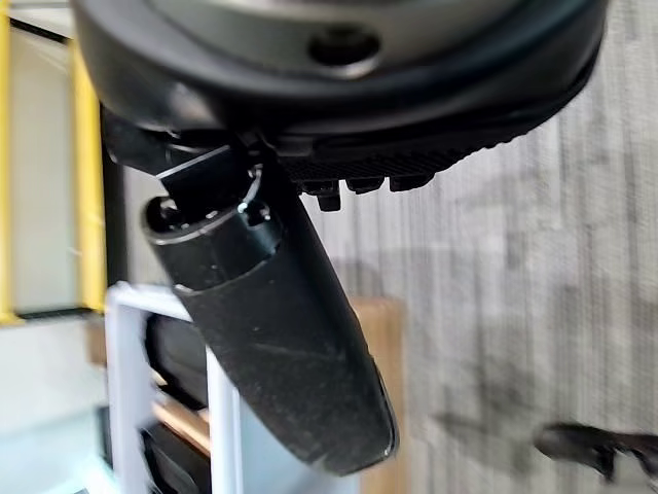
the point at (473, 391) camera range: 65.6 centimeters
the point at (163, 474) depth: 56.6 centimeters
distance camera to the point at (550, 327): 56.1 centimeters
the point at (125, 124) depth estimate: 6.2 centimeters
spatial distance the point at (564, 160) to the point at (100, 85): 67.1 centimeters
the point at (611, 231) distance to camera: 49.9 centimeters
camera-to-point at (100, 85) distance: 5.7 centimeters
